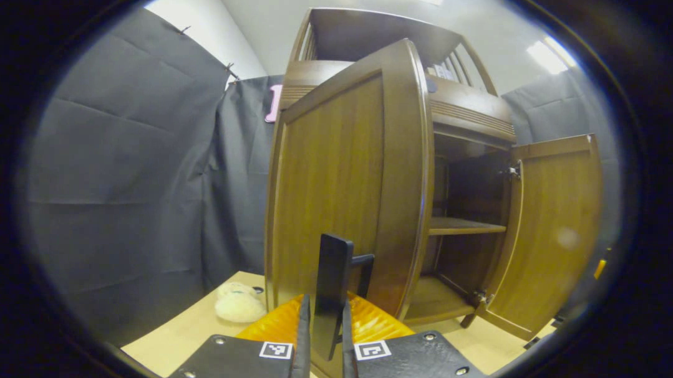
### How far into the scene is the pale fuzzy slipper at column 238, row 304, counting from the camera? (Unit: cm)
28.3 cm.

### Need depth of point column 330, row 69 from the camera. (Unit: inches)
10.7 in.

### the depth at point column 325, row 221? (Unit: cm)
19.5 cm.

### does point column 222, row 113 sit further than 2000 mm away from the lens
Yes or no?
No.

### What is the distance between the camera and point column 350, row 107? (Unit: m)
0.182 m.

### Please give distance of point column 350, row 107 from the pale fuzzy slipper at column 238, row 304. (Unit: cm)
40.5 cm.

